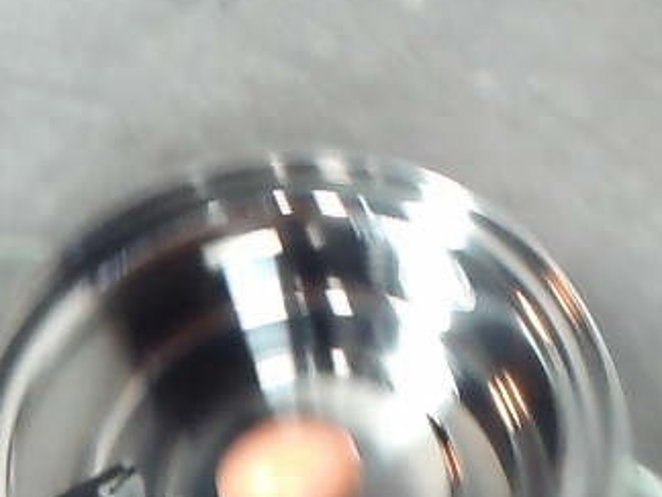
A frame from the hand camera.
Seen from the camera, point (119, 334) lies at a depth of 15 in.
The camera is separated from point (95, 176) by 21 in.
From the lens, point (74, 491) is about 5 in away.
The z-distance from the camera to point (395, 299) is 15 in.
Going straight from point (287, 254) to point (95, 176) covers 8 in.
